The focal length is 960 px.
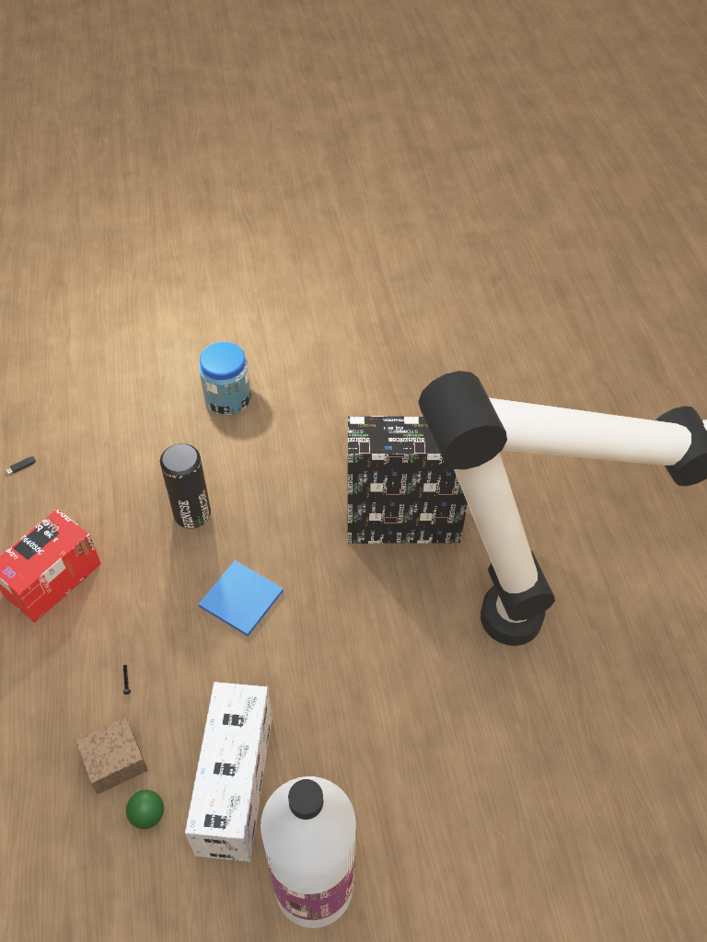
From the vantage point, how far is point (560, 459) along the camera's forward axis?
143.6 centimetres

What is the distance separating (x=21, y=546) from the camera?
1.247 metres

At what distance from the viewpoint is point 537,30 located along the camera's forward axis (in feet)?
7.044

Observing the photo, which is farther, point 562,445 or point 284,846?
point 562,445

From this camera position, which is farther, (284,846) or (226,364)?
(226,364)

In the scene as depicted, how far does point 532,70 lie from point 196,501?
1308mm

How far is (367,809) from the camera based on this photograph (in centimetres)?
112.8

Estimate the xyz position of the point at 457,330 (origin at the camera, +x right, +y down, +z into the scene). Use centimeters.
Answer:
(17.3, -23.2, 159.3)

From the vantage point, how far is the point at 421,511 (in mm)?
1280

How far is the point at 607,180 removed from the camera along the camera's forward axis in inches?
72.13

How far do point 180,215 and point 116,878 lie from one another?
114.7cm

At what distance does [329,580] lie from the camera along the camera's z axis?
1.310m

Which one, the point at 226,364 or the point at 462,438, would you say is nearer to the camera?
the point at 462,438

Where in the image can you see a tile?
(240, 598)

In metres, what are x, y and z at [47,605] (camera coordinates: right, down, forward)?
(-0.403, 0.178, 1.269)

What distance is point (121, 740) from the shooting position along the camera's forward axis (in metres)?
1.133

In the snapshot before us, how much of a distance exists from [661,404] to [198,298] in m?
0.777

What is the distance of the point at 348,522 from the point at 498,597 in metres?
0.224
